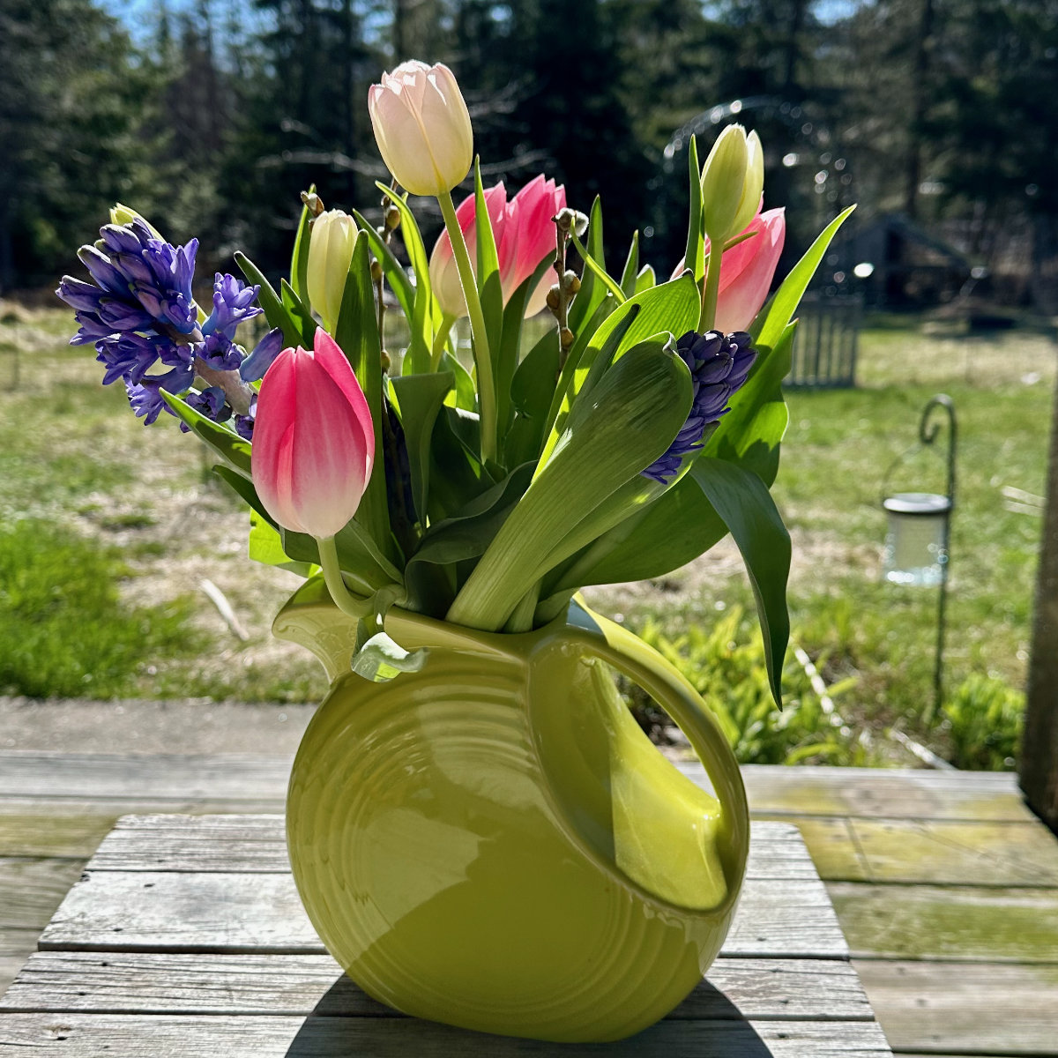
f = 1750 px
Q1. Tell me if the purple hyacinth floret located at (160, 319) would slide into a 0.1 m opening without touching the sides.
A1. yes

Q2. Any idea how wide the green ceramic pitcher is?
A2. approx. 0.20 m

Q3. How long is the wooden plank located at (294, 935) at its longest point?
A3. approx. 0.43 m

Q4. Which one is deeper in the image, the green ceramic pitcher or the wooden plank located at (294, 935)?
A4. the wooden plank

